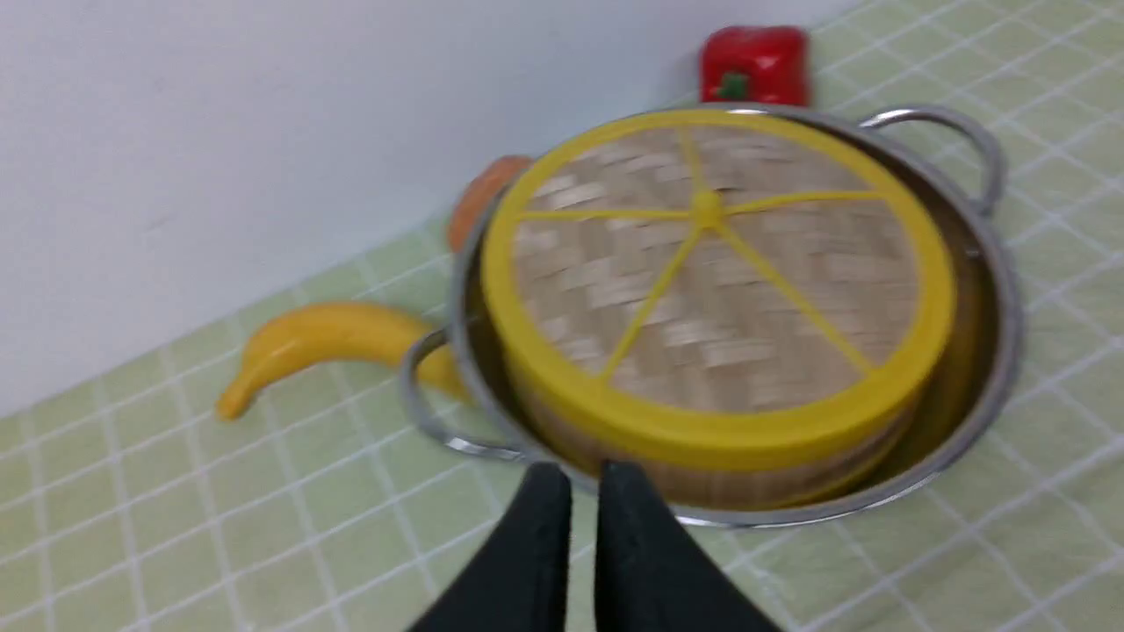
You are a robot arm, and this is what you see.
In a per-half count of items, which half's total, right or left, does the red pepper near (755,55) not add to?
Left
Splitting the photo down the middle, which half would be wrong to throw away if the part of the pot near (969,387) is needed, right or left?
Right
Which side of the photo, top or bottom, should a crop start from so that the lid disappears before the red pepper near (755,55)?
Bottom
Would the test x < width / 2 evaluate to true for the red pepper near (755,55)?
No
